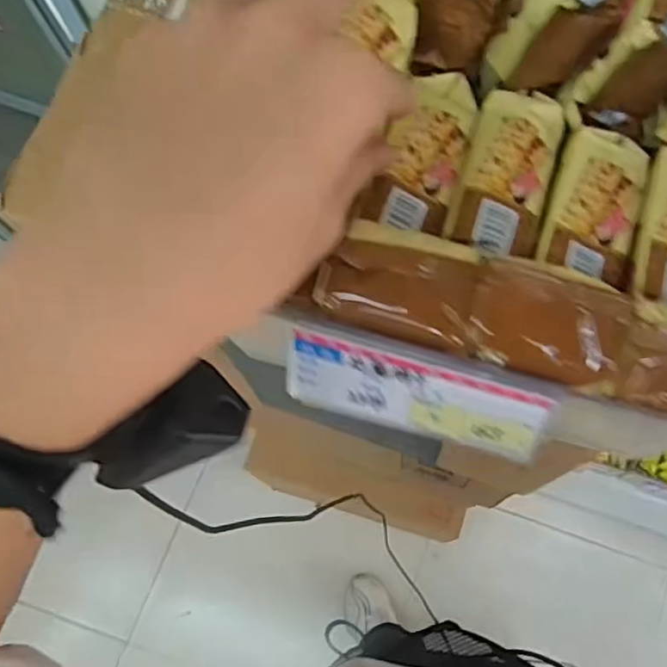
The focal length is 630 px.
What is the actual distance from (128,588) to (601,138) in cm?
150.3

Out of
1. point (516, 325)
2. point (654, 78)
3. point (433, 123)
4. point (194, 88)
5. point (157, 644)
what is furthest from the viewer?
point (157, 644)

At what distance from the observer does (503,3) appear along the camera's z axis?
303 millimetres

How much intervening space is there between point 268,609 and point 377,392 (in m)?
1.388

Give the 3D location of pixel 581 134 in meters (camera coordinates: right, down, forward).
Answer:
(0.121, -0.094, 0.307)

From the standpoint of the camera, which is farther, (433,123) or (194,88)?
(433,123)

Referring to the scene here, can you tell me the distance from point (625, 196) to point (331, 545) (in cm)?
130.9

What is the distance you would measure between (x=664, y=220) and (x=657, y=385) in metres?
0.100

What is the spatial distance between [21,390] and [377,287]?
12.5 centimetres

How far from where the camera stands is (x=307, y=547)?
148.6 cm

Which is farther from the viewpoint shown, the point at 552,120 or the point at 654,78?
the point at 552,120

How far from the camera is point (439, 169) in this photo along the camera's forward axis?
0.313 m

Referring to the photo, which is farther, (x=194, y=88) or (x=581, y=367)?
(x=581, y=367)

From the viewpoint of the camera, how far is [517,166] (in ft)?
0.993

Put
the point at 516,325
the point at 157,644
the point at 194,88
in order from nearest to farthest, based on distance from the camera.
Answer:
the point at 194,88 → the point at 516,325 → the point at 157,644

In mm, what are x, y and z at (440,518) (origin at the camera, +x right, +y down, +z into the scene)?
(219, 377, 1221)

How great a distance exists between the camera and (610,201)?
30.1cm

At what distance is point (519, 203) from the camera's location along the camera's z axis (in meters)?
0.298

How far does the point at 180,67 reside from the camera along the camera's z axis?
0.193 m

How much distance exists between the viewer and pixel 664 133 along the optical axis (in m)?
0.297

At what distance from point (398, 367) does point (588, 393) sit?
75mm

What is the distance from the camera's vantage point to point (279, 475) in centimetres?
129.6

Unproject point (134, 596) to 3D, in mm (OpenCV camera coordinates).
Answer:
(-460, 630, 1497)
